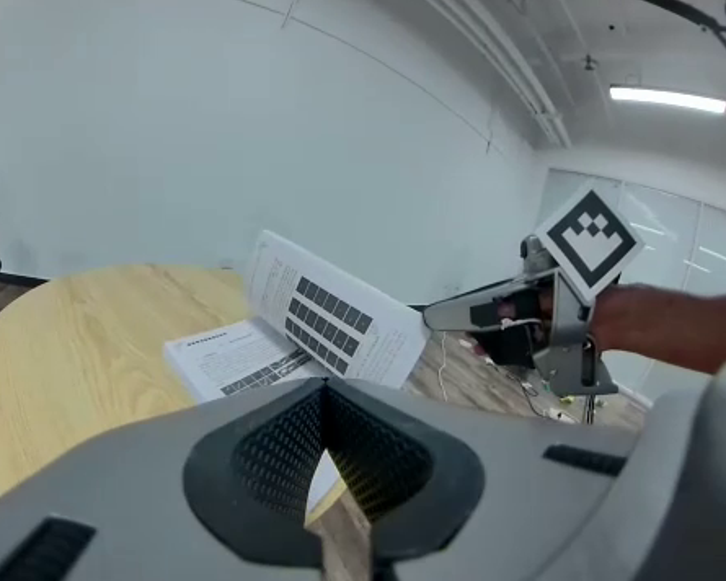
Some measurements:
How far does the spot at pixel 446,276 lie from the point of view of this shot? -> 300 cm
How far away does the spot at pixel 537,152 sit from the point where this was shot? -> 336 cm
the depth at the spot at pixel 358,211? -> 195 cm
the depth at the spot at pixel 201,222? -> 134 cm
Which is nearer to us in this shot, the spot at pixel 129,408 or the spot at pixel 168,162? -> the spot at pixel 129,408
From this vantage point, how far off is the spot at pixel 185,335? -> 30 cm
